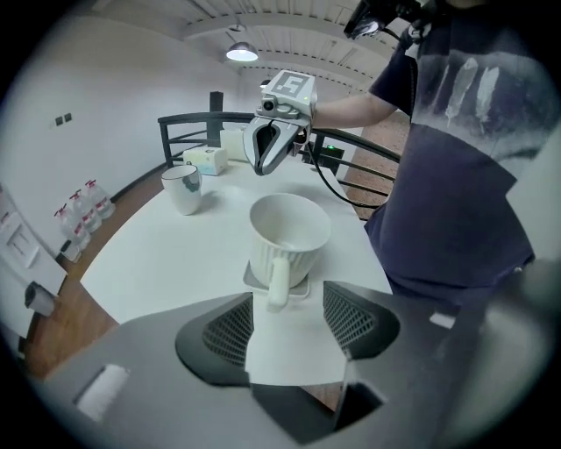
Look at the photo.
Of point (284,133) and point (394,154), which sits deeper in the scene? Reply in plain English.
Point (394,154), it's more distant.
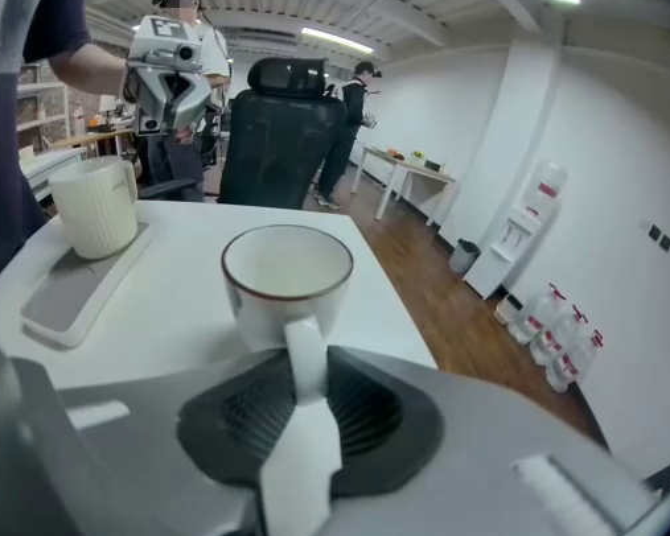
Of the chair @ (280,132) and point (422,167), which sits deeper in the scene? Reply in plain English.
Point (422,167), it's more distant.
